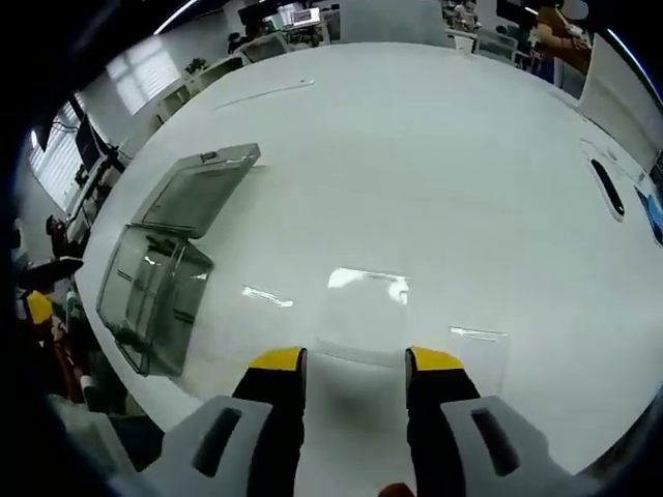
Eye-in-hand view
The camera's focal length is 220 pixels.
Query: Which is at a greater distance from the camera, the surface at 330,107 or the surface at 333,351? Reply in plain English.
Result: The farther one is the surface at 330,107.
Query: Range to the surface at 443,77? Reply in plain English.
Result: It's 12.3 inches away.
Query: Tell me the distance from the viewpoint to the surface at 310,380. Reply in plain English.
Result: Estimated at 4.7 inches.
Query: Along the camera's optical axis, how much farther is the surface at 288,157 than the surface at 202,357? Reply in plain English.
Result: By about 3.5 inches.
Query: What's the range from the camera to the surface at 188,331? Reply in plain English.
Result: It's roughly 5.3 inches from the lens.
